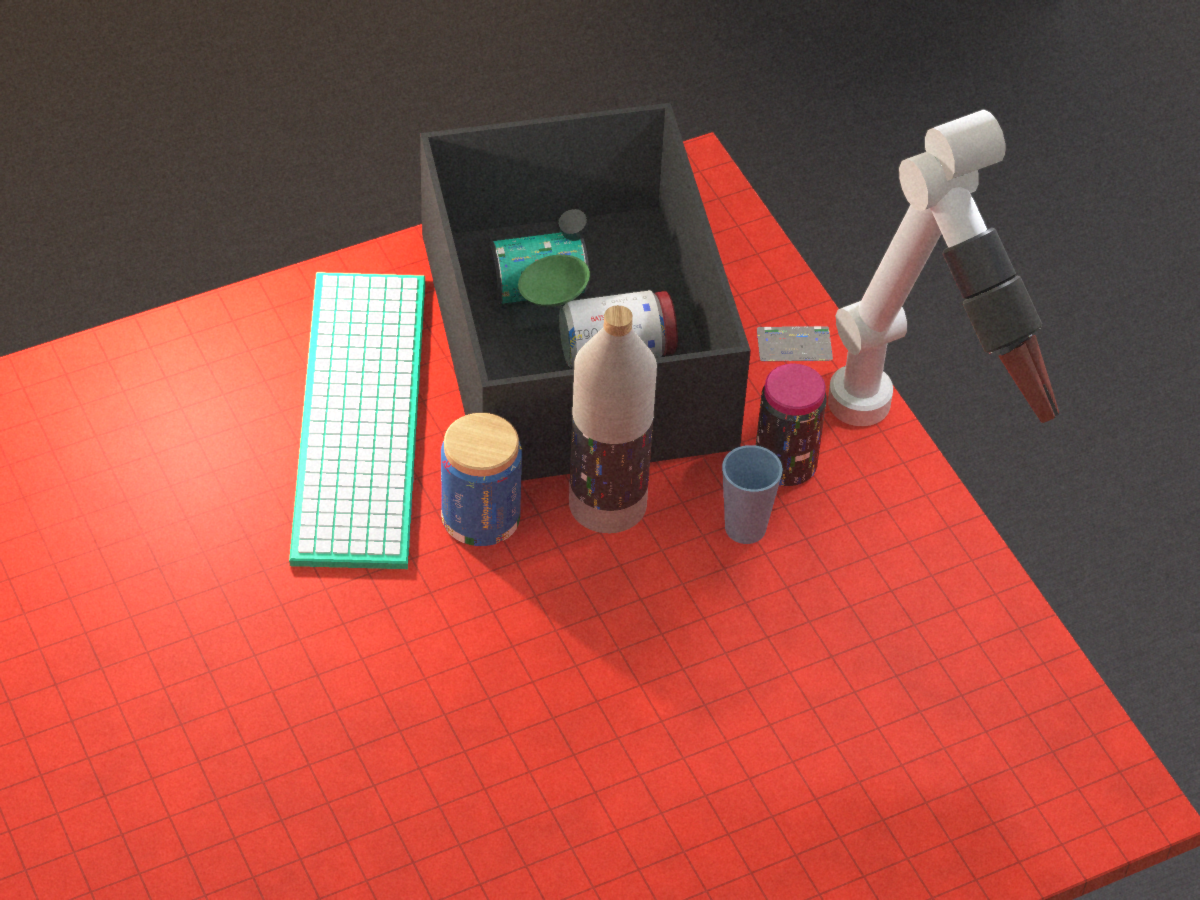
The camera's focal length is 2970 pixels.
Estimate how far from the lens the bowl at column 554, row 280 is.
3.46m.

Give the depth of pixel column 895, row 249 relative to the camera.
3.17m.

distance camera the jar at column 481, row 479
3.20m.

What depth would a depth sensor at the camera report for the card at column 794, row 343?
3.50m.

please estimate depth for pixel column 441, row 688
3.17m.

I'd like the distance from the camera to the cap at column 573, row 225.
3.48m.

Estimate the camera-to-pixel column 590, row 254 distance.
3.58m.

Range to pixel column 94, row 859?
3.02m.

